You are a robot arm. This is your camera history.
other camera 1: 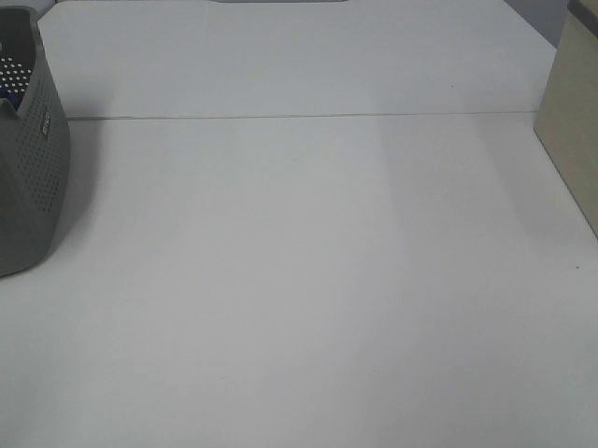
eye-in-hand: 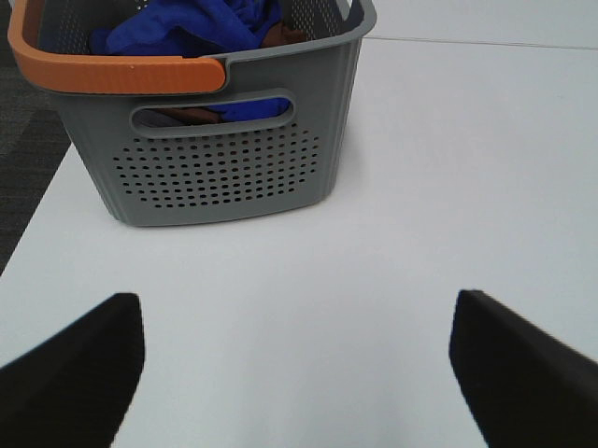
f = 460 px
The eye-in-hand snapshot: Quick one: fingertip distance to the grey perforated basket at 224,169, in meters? Around 0.286 m.
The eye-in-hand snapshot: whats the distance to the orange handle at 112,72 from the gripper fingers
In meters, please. Around 0.243 m.
